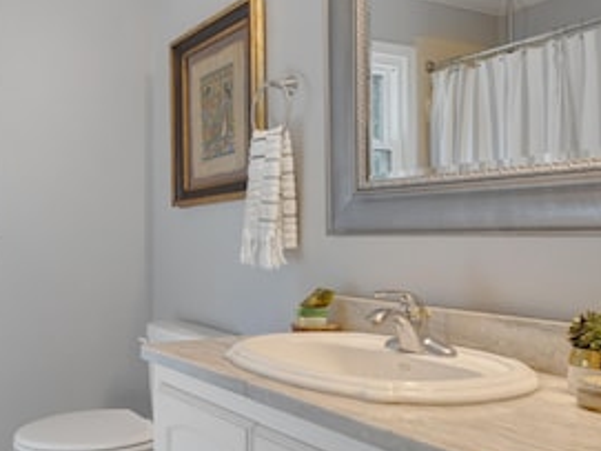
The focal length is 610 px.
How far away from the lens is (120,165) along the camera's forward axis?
243 cm

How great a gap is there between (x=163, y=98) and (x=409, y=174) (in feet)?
4.25

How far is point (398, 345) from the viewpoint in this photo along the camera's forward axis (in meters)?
1.34

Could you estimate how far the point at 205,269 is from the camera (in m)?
2.20

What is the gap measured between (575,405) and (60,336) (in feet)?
5.97

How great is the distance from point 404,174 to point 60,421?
129 centimetres

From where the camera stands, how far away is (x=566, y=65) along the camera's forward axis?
4.30 feet

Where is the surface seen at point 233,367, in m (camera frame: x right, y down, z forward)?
(-0.14, 0.27, 1.17)

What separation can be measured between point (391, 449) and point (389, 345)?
20.3 inches

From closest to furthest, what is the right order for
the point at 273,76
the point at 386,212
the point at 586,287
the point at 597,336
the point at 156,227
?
the point at 597,336 < the point at 586,287 < the point at 386,212 < the point at 273,76 < the point at 156,227

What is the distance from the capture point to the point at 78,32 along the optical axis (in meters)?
2.34

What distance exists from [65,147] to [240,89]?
0.78 m

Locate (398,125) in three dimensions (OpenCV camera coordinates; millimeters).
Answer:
(216, -241, 1587)

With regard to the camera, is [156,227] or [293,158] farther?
[156,227]

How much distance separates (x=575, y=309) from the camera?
128cm

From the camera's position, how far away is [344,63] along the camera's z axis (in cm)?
168

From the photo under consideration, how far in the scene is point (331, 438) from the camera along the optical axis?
945mm

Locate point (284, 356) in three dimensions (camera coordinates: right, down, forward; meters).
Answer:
(-0.04, 0.28, 1.32)

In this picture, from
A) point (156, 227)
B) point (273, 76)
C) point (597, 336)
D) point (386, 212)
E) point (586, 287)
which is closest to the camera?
point (597, 336)

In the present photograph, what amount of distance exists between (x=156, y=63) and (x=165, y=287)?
0.94m

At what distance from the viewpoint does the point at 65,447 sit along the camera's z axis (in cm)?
163

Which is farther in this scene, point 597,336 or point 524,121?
point 524,121

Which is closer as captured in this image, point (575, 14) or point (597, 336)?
point (597, 336)
